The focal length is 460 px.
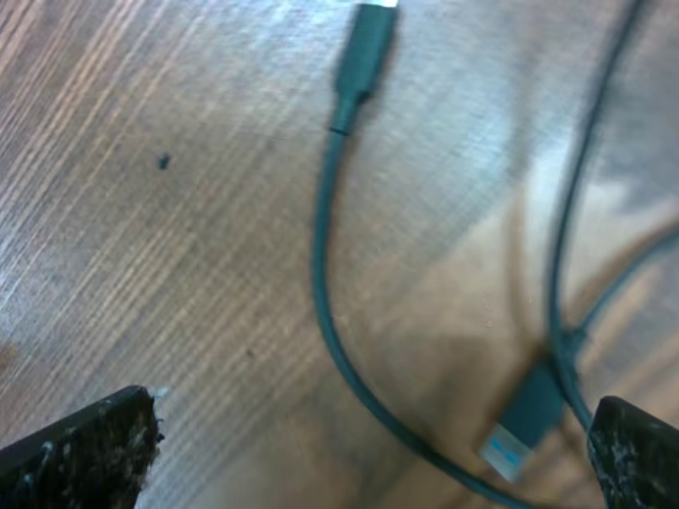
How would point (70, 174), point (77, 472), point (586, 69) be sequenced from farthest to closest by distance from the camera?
point (70, 174)
point (586, 69)
point (77, 472)

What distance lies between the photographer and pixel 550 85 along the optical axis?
0.126 meters

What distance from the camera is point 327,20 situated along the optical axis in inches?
5.15

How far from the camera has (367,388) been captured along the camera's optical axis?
0.146 m

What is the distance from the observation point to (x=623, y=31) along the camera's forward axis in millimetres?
122

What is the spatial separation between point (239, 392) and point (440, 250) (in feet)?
0.258

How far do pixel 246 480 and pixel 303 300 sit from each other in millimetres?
65

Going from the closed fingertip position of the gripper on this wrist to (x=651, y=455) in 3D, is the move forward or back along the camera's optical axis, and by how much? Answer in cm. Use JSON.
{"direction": "back", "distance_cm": 2.3}

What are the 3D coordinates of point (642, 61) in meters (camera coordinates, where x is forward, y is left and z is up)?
(0.123, -0.086, 0.055)

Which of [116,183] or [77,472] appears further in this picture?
[116,183]

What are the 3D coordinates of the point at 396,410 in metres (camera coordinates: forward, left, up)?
(0.147, -0.019, -0.050)

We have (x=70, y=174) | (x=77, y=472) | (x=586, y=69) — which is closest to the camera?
(x=77, y=472)

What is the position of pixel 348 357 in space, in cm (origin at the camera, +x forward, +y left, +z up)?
(14.6, -0.3, -3.2)

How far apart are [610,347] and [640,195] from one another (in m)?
0.047

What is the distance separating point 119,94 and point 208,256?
54 mm

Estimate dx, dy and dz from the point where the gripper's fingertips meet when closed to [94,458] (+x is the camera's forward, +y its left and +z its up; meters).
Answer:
(-0.014, 0.049, -0.001)

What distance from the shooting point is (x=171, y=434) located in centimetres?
15.5

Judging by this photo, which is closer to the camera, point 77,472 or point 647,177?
point 77,472

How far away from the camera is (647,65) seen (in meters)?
0.123

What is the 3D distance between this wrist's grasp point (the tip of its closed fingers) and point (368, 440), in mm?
60

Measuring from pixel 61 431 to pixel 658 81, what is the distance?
0.534 ft

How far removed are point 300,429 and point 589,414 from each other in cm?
9.3

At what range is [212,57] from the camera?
0.136 metres

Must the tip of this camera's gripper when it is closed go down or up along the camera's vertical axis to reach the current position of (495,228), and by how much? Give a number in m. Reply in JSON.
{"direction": "up", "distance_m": 0.042}

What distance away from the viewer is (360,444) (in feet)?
0.491

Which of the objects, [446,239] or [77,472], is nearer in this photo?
[77,472]

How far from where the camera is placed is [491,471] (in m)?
0.147
